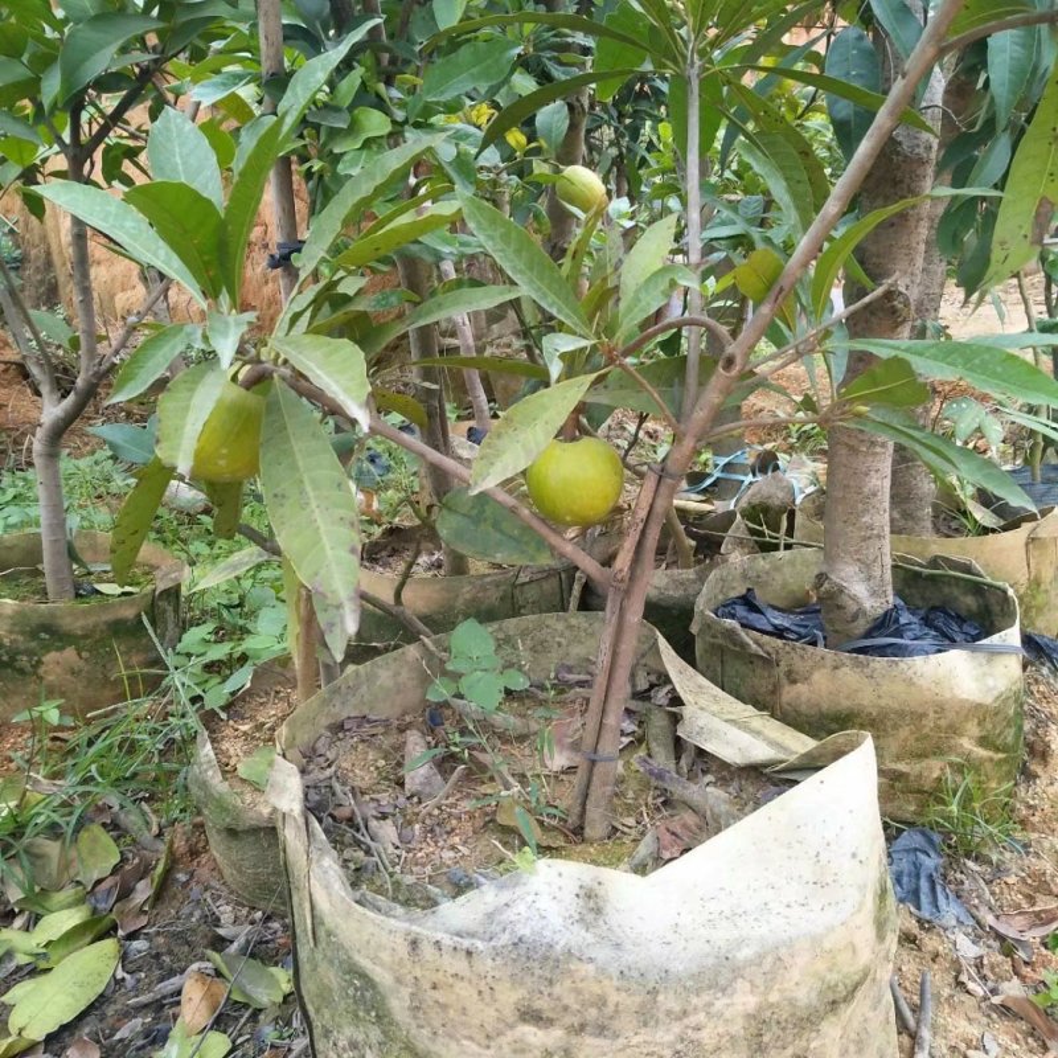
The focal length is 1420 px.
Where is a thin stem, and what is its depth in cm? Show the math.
Pixel: (693, 230)
Endpoints: (685, 418), (693, 42)
Apparent size = √((693 − 685)² + (418 − 42)²) = 376 px
True size ≈ 35.1 cm
Distance from the camera = focal length × true size / apparent size = 1420 × 35.1 / 376 = 132.6 cm
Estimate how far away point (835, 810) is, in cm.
126.5
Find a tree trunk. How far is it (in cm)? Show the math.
Pixel: (851, 447)
Endpoints: (845, 638), (882, 35)
Apparent size = √((882 − 845)² + (638 − 35)²) = 604 px
True size ≈ 74.5 cm
Distance from the camera = focal length × true size / apparent size = 1420 × 74.5 / 604 = 175.1 cm
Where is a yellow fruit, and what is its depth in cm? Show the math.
Pixel: (230, 437)
Endpoints: (216, 480), (246, 390)
Apparent size = √((246 − 216)² + (480 − 390)²) = 95 px
True size ≈ 8.1 cm
Distance from the camera = focal length × true size / apparent size = 1420 × 8.1 / 95 = 121.1 cm
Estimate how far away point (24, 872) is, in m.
1.74
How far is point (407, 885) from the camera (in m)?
1.38
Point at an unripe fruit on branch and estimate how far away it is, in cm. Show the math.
Pixel: (575, 482)
Endpoints: (529, 492), (623, 470)
Apparent size = √((623 − 529)² + (492 − 470)²) = 97 px
True size ≈ 8.6 cm
Distance from the camera = focal length × true size / apparent size = 1420 × 8.6 / 97 = 125.9 cm
